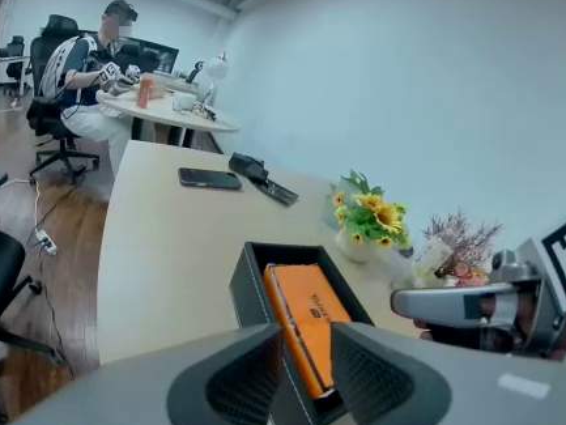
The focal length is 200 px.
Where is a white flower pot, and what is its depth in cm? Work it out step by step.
Location: (357, 254)
Opposite edges: (335, 237), (371, 256)
Span in the image = sqrt((371 - 335)^2 + (256 - 237)^2) = 41 px
Physical span ≈ 10.7 cm
Distance from the camera = focal length * physical span / span in the image = 200 * 10.7 / 41 = 52.2 cm
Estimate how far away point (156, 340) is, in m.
0.17
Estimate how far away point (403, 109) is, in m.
0.90
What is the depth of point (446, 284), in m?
0.49
